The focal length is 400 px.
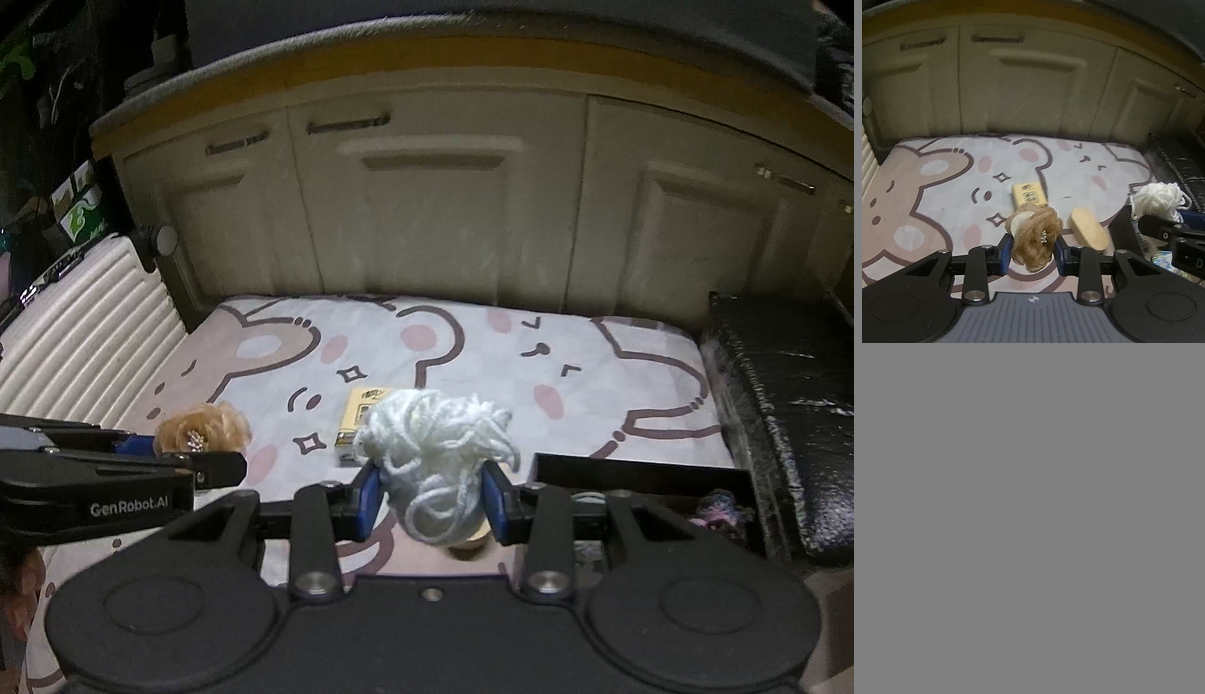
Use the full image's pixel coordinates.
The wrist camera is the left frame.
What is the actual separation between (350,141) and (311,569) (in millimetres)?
462

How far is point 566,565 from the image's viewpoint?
61 millimetres

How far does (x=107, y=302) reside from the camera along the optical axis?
16.02 inches

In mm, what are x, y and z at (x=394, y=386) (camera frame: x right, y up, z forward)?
(-42, -3, 436)

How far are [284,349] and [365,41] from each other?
15.11 inches

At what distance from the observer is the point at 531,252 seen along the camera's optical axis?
0.480m

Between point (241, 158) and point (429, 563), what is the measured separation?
1.648 feet

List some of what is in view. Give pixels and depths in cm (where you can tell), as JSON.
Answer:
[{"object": "black ledge", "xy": [790, 400]}, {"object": "black box", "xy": [641, 469], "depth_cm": 28.6}, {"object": "flower", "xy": [204, 427]}]

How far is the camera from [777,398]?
292 millimetres

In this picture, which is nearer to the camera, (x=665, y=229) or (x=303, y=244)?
(x=665, y=229)

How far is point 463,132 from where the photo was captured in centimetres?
38.1

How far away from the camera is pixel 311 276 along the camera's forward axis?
0.535 metres

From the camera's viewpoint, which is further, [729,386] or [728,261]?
[728,261]

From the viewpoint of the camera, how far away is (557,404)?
1.336 feet

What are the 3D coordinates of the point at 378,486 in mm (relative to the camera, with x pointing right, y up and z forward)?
(-17, -32, 123)

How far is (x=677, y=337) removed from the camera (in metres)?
0.469

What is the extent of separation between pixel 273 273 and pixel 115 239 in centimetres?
26.6

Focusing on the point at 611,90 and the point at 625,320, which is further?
the point at 625,320
